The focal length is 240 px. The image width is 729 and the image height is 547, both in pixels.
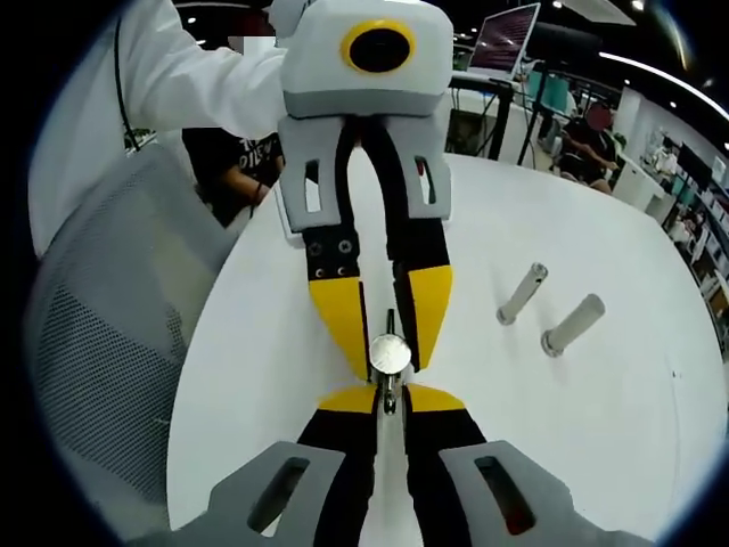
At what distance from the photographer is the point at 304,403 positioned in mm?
144

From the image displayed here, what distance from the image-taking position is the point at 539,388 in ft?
0.479

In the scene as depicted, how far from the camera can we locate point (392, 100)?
91mm

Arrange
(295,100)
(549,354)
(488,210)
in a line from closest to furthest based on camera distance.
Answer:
(295,100), (549,354), (488,210)

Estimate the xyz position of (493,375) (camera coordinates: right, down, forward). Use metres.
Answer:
(0.086, 0.072, 0.157)

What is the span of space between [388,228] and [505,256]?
0.594ft

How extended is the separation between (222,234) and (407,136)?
0.778ft

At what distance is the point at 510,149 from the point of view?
1453 mm

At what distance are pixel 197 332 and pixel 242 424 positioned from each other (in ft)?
0.321

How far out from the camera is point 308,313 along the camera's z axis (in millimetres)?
190

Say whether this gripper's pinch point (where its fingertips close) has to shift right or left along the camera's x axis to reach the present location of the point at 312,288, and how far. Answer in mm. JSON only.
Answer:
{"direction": "left", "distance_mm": 30}

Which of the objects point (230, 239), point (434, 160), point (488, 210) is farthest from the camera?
point (488, 210)

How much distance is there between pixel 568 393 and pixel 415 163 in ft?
0.686

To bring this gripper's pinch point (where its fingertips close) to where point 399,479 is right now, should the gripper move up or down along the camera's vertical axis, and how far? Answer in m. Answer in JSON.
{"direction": "down", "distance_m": 0.062}

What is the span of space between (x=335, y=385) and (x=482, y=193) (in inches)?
12.50

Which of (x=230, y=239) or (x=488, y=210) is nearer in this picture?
(x=230, y=239)

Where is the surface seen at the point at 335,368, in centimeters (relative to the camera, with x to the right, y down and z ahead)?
(-3.0, 6.3, 16.2)

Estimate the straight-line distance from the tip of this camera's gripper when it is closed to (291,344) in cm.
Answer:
8.5

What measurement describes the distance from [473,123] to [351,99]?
1.928 metres

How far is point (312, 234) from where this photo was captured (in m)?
0.096

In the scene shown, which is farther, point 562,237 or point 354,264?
point 562,237

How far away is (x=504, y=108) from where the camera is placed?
503mm

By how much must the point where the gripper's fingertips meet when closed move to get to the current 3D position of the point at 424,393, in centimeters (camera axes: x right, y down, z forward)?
(1.6, -1.2, -3.0)

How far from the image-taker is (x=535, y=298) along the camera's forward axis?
0.201 meters

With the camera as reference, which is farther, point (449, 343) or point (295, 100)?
point (449, 343)

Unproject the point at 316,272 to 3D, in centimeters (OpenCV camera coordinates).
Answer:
(-2.5, -0.3, 9.5)

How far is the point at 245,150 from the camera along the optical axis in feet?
1.750
